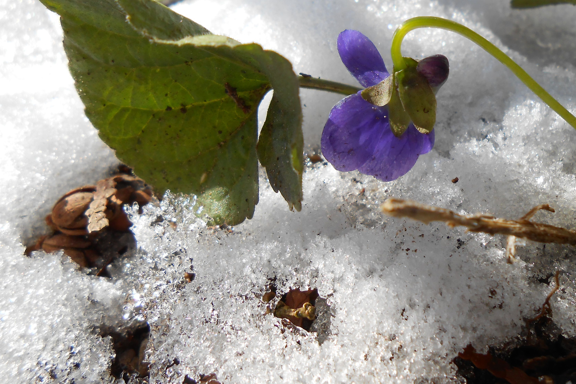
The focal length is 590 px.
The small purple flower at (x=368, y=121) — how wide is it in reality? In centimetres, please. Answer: I'd estimate 1.5 centimetres.
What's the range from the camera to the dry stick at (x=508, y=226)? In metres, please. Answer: Maybe 0.060 metres.
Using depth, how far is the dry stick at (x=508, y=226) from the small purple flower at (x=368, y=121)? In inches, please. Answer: I get 0.8 inches.
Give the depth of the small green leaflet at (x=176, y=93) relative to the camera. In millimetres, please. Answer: Maybe 68 millimetres.
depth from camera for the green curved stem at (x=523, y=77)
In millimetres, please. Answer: Its depth is about 71 millimetres.
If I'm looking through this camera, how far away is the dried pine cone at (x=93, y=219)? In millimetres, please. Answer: The dried pine cone at (x=93, y=219) sits about 78 millimetres away.
